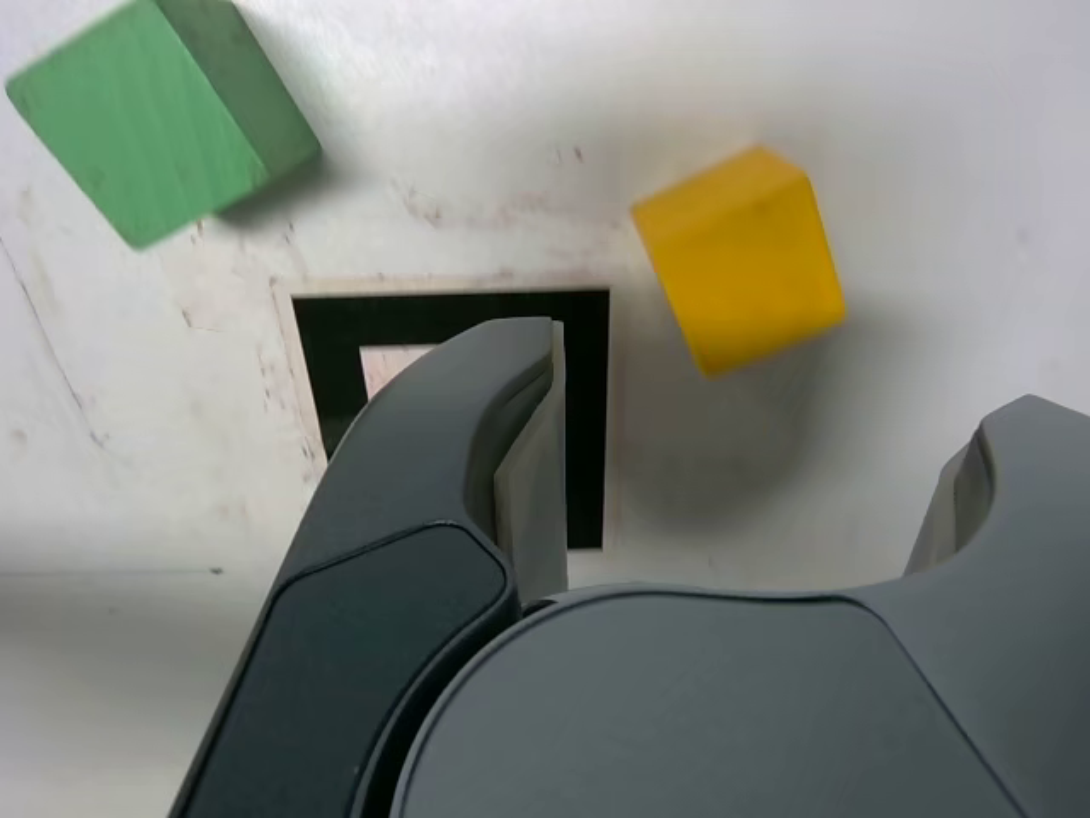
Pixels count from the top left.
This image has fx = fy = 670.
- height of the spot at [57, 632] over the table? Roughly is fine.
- 0 cm
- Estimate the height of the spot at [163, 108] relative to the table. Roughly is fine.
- 4 cm
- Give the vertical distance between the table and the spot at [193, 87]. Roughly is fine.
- 4 cm
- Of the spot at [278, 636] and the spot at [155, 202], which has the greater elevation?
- the spot at [278, 636]
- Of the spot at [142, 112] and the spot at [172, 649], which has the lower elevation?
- the spot at [172, 649]
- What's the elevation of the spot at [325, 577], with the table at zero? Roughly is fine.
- 14 cm
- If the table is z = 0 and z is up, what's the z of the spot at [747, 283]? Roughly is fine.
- 4 cm
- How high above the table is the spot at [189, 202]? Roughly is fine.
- 4 cm
